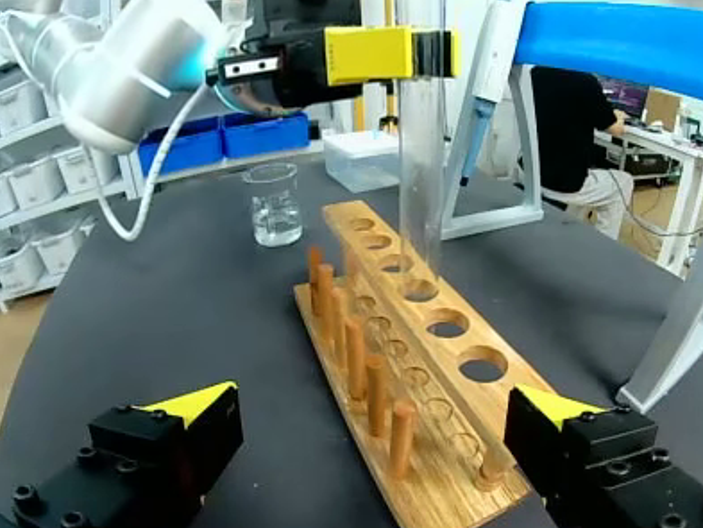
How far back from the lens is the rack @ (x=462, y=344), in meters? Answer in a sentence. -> The estimated depth of the rack @ (x=462, y=344) from the camera is 0.161 m.
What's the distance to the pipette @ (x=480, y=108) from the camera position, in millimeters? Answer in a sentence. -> The z-distance from the camera to the pipette @ (x=480, y=108) is 317 mm.
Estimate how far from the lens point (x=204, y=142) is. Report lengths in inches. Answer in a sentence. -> The range from the camera to point (x=204, y=142) is 63.0 in.
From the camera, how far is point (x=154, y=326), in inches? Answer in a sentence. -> From where the picture was taken, point (x=154, y=326) is about 12.5 in away.
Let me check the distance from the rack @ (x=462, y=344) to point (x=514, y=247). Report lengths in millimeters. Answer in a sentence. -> The rack @ (x=462, y=344) and point (x=514, y=247) sit about 276 mm from each other.
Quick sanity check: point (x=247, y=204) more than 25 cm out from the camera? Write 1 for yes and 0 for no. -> 1
